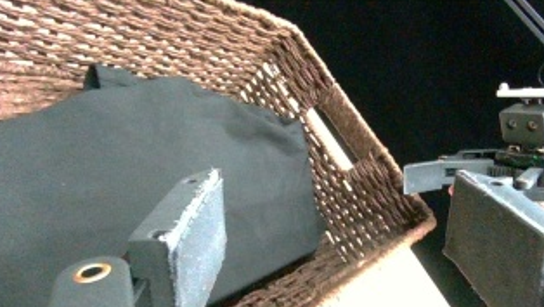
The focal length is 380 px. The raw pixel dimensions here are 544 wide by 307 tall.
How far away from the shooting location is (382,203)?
1.199ft

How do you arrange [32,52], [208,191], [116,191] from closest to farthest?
1. [208,191]
2. [116,191]
3. [32,52]

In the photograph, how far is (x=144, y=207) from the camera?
249 mm

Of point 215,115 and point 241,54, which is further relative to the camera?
point 241,54

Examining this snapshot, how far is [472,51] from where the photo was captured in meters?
1.142

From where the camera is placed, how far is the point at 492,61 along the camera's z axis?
1109 millimetres

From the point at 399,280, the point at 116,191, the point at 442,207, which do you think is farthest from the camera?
the point at 442,207

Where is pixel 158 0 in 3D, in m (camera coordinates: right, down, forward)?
(-0.087, -0.117, 0.304)

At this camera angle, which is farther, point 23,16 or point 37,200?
point 23,16

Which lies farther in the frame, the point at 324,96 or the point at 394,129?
the point at 394,129

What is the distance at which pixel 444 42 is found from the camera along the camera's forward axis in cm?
119.1

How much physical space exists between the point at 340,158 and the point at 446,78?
97.6 cm

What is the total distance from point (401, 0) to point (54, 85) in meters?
1.223

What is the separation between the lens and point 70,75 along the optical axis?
0.326 meters

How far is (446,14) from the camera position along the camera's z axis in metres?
1.176

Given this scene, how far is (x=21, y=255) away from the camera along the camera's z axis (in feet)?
0.649

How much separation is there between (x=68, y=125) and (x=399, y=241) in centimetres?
24.0

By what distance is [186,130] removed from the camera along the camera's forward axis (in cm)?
29.0

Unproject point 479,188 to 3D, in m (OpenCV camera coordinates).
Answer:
(0.050, 0.008, 0.086)

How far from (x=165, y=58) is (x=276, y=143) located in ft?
0.427

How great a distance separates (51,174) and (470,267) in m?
0.225

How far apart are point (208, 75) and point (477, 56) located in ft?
3.394

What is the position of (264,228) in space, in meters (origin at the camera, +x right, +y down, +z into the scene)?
(-0.006, 0.062, 0.311)
